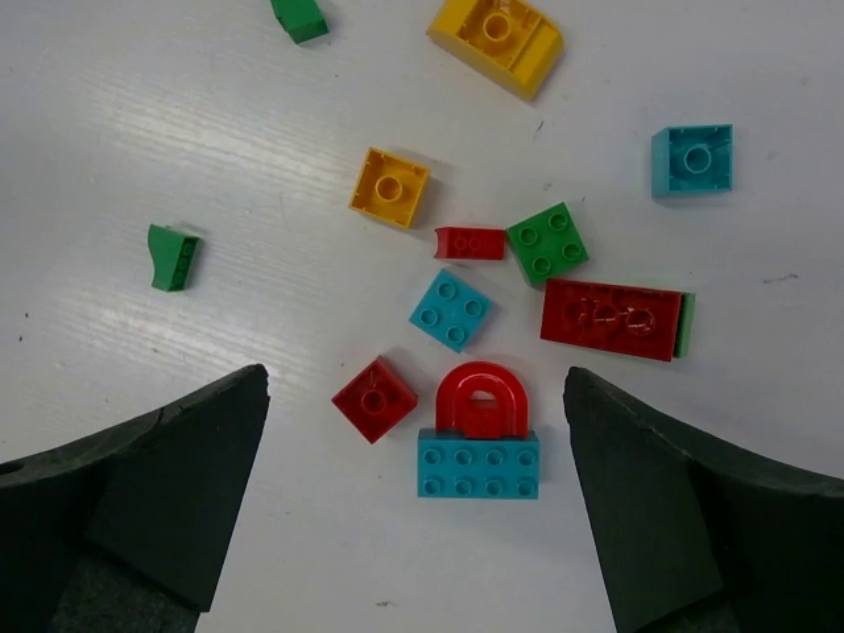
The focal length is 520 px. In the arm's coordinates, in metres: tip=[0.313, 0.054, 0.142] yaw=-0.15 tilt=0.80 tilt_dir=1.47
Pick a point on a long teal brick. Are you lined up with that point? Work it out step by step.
Long teal brick: at (479, 464)
Where the gripper would land if lowered straight down: (434, 332)
Offset right in the image ≈ 0.023 m
Offset up in the image ≈ -0.069 m
Image right, in the arm's axes = (cos(yaw), sin(yaw)) = (cos(-0.15), sin(-0.15)) = (0.989, -0.149)
Image up, in the arm's axes = (-sin(yaw), cos(yaw)) = (0.149, 0.989)
Move = offset right × image right + offset up × image up = 0.023 × (0.989, -0.149) + (-0.069) × (0.149, 0.989) = (0.012, -0.072) m
Goal = tip + move = (0.313, 0.054) + (0.012, -0.072) = (0.325, -0.018) m
Distance to move = √(0.012² + (-0.072)²) = 0.073 m
Lined up (within 0.02 m)? 0.073 ≥ 0.02, so no
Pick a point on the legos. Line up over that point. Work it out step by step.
Legos: at (450, 309)
Where the gripper would land if lowered straight down: (434, 332)
Offset right in the image ≈ 0.007 m
Offset up in the image ≈ 0.012 m
Image right, in the arm's axes = (cos(yaw), sin(yaw)) = (cos(-0.15), sin(-0.15)) = (0.989, -0.149)
Image up, in the arm's axes = (-sin(yaw), cos(yaw)) = (0.149, 0.989)
Move = offset right × image right + offset up × image up = 0.007 × (0.989, -0.149) + 0.012 × (0.149, 0.989) = (0.009, 0.011) m
Goal = tip + move = (0.313, 0.054) + (0.009, 0.011) = (0.322, 0.065) m
Distance to move = √(0.009² + 0.011²) = 0.014 m
Already lined up (within 0.02 m)? 0.014 < 0.02, so yes
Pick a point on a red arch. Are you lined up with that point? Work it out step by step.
Red arch: at (482, 400)
Where the gripper would land if lowered straight down: (434, 332)
Offset right in the image ≈ 0.024 m
Offset up in the image ≈ -0.038 m
Image right, in the arm's axes = (cos(yaw), sin(yaw)) = (cos(-0.15), sin(-0.15)) = (0.989, -0.149)
Image up, in the arm's axes = (-sin(yaw), cos(yaw)) = (0.149, 0.989)
Move = offset right × image right + offset up × image up = 0.024 × (0.989, -0.149) + (-0.038) × (0.149, 0.989) = (0.018, -0.041) m
Goal = tip + move = (0.313, 0.054) + (0.018, -0.041) = (0.331, 0.013) m
Distance to move = √(0.018² + (-0.041)²) = 0.045 m
Lined up (within 0.02 m)? 0.045 ≥ 0.02, so no
